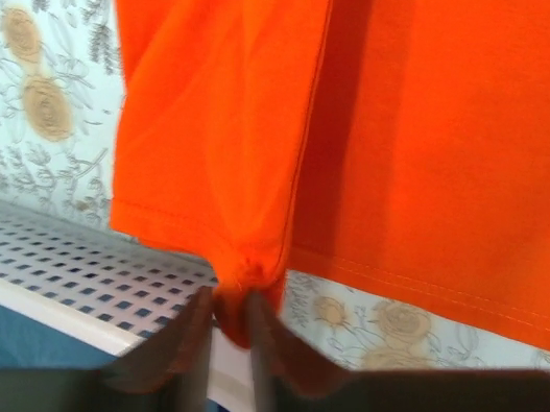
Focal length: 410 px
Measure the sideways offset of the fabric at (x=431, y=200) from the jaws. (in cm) 8.6 centimetres right
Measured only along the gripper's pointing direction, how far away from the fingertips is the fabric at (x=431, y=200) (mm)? 47 millimetres
